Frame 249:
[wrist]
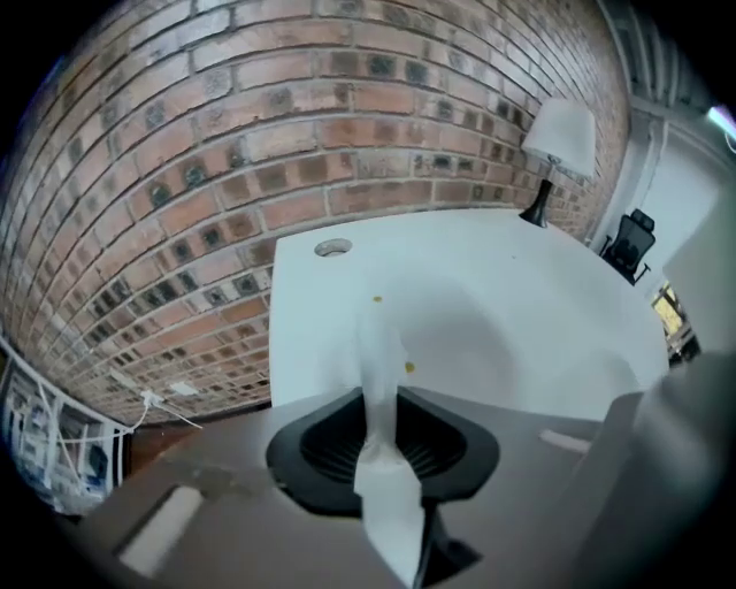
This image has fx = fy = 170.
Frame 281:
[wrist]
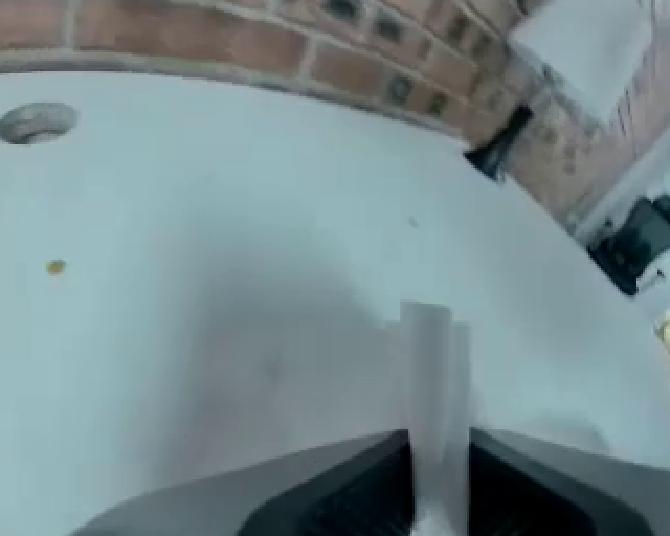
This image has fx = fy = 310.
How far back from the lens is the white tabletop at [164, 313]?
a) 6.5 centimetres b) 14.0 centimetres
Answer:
b)
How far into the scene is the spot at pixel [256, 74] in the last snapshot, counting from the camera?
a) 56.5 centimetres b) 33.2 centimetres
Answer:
b)
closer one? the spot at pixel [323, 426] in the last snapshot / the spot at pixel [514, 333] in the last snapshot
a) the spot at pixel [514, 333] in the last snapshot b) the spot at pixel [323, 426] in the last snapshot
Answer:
b)
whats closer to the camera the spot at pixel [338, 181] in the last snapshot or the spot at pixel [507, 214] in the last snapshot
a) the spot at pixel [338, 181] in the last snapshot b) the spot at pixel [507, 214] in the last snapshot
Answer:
a)
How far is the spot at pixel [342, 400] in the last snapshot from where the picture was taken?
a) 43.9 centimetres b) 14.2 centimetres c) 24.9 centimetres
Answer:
b)
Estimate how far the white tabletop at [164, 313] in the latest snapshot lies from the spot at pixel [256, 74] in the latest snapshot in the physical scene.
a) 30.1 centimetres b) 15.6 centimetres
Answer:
a)
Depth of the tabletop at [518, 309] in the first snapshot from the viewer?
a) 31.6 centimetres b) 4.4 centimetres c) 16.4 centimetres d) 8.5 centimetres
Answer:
c)
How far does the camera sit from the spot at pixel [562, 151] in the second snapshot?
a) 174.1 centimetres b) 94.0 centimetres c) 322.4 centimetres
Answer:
b)
